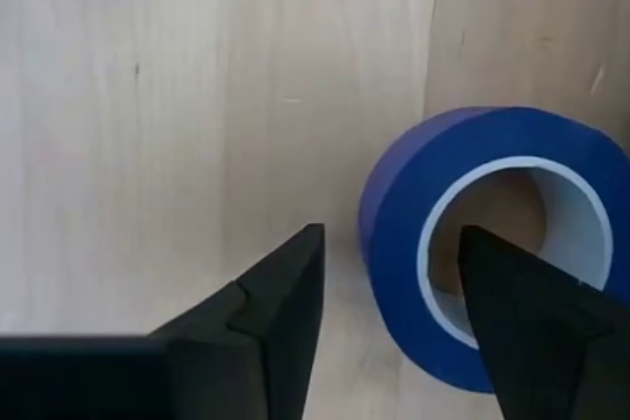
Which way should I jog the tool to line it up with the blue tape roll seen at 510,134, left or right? right
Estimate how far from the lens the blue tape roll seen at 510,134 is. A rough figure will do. about 91 millimetres
